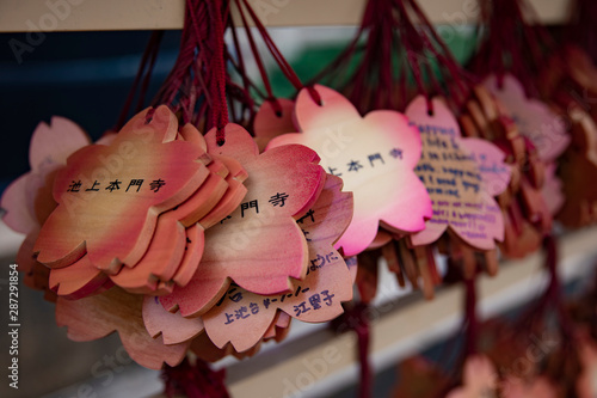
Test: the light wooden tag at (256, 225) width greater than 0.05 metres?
yes
